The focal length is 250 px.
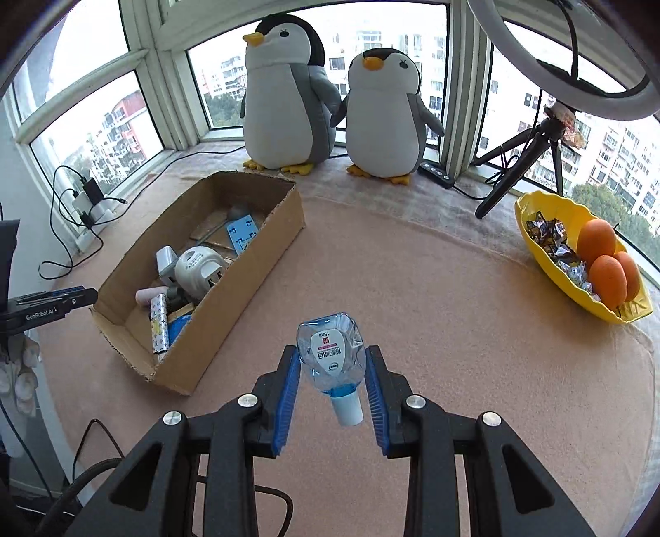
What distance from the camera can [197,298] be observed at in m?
0.248

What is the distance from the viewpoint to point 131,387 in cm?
21.0

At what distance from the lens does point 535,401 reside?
16.8 cm

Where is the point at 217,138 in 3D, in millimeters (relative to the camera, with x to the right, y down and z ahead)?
(-313, -409, 561)

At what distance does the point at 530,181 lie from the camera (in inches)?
12.94

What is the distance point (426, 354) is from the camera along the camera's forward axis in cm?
21.4

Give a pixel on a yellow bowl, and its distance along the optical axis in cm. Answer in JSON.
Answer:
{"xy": [548, 264], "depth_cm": 20.4}

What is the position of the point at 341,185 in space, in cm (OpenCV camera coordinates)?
(1.6, -15.7, 37.2)

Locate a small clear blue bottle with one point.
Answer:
(330, 351)

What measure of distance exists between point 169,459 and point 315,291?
22.3 cm

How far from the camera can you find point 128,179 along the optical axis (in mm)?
498

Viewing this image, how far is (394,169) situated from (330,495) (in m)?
0.405

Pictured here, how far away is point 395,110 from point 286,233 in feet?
0.731

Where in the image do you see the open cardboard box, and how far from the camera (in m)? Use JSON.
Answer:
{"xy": [231, 305], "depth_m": 0.229}

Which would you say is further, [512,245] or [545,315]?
[512,245]

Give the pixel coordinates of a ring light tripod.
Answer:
(524, 165)

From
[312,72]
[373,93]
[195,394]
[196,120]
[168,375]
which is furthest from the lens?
[196,120]

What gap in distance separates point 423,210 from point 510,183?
0.136 m

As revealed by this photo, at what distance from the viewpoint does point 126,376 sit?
21.7cm

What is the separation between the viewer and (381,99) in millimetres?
269

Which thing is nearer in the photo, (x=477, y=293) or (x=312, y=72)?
(x=477, y=293)
